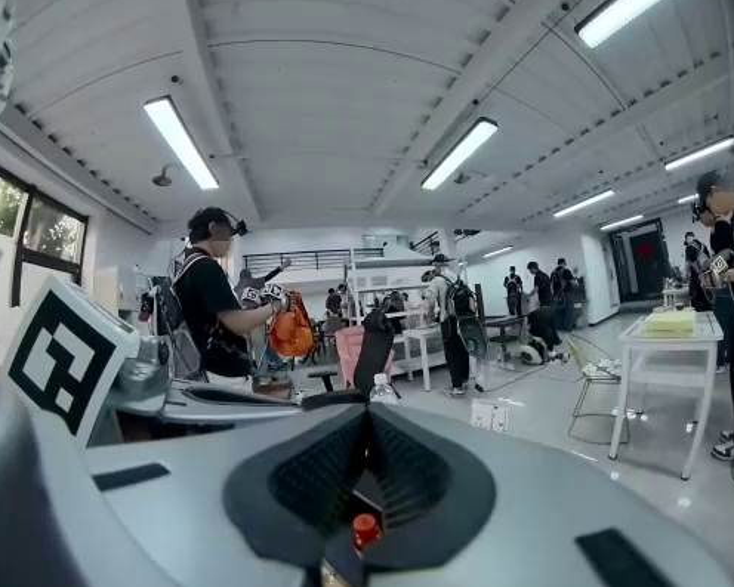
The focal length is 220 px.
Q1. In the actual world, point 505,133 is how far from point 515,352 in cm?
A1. 321

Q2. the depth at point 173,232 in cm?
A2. 299

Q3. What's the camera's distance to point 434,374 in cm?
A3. 307

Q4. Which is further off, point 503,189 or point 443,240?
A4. point 443,240

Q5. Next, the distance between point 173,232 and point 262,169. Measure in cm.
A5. 211

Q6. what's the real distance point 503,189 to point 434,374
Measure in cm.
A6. 319

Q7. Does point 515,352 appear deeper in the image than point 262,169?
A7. yes

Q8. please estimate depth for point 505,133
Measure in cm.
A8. 194

